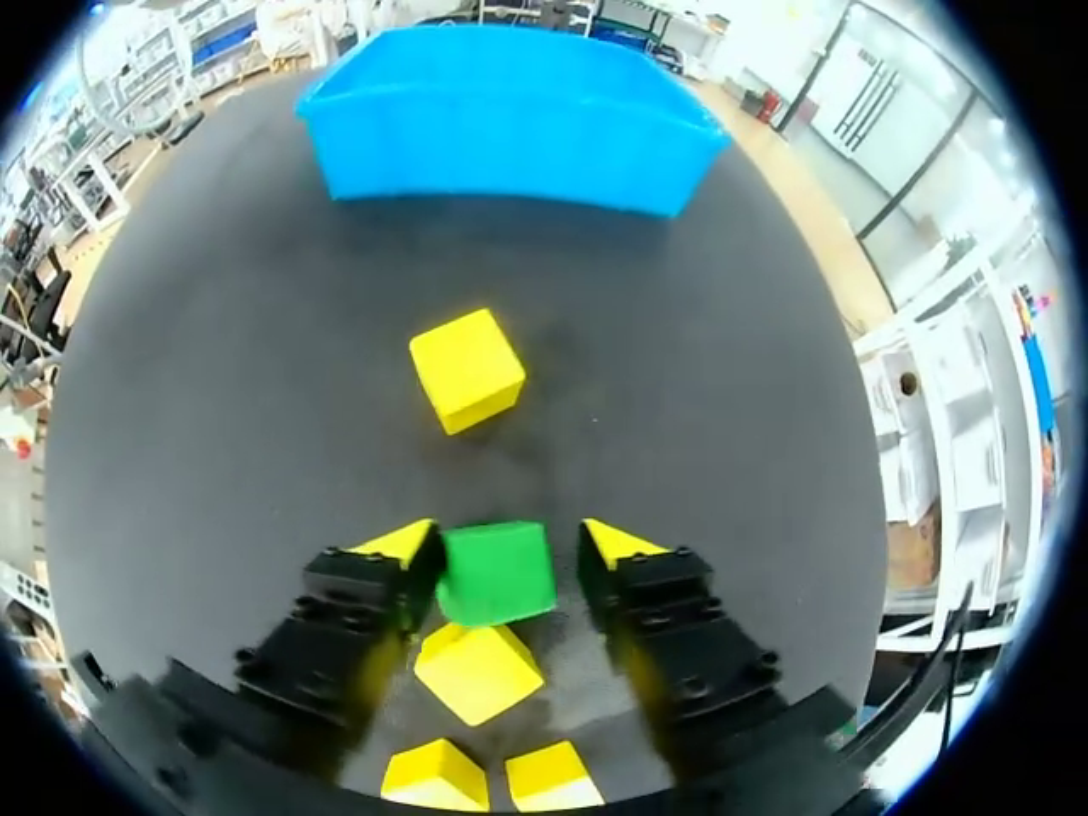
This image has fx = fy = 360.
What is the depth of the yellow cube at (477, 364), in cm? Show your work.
Actual size ≈ 3.1 cm
Edges: (425, 390), (510, 349)
Apparent size = √((510 − 425)² + (390 − 349)²) = 94 px
Distance = focal length × actual size / apparent size = 360 × 3.1 / 94 = 11.9 cm
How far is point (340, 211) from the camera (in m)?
0.167
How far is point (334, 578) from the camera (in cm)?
6.6
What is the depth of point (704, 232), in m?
0.190
